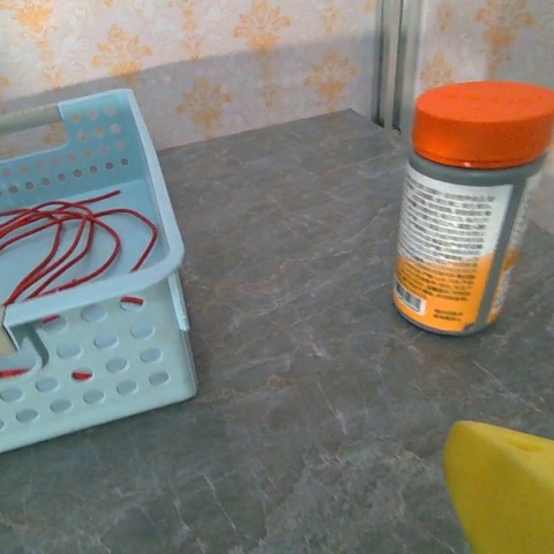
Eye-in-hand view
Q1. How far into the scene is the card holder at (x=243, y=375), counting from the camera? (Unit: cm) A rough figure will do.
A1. I don't see the card holder anywhere in the frame.

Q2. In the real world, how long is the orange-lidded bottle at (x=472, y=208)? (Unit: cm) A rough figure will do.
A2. Probably 11 centimeters.

